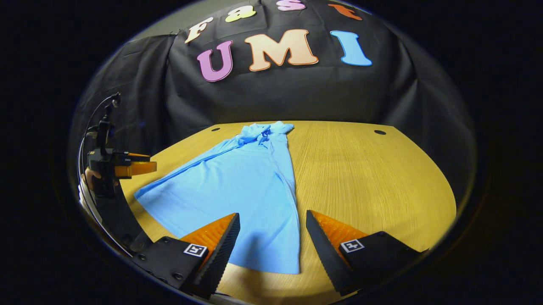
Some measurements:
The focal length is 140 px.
**Measure point (320, 230) to point (350, 190), straight line. Give it in millimeters. Format: JSON**
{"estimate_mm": 145}

**Point (307, 154) and point (331, 73): which one is nearer to the camera? Format: JSON**
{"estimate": "point (307, 154)"}

**What depth does the camera see point (320, 230) at, in millimeters? Format: JSON**
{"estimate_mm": 95}

**How far away does point (369, 81) sit from the point where this was shot, in millimeters? Format: JSON**
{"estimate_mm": 432}

**So how far away from us is point (322, 91) in this picture, in millimeters? Format: JSON**
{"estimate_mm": 554}

**Camera distance of point (224, 206), in millimeters? Format: JSON**
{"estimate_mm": 212}

**What distance is point (350, 190) from the camera at, in millimeters? Format: JSON**
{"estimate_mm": 204}

